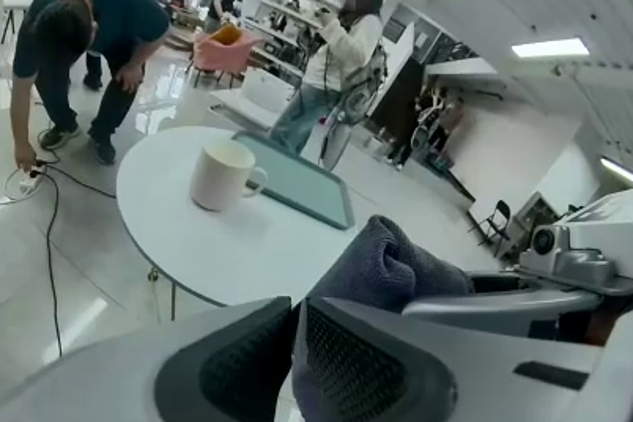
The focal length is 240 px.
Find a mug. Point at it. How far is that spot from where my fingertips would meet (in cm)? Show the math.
Where the fingertips would meet: pixel (312, 291), depth ~ 11.0 cm
Mug: pixel (224, 169), depth ~ 31.7 cm
Forward = object depth - fingertip depth = 31.7 - 11.0 = 20.7 cm
Right of the fingertips ~ -10.6 cm
Down from the fingertips ~ -7.1 cm
Straight-line distance = sqrt(forward**2 + right**2 + down**2) = sqrt(20.7**2 + (-10.6)**2 + (-7.1)**2) = 24.3 cm
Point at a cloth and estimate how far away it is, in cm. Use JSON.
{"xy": [384, 273], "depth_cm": 10.5}
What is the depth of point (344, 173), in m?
2.751
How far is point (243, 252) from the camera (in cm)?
32.2
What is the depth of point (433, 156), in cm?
496.0
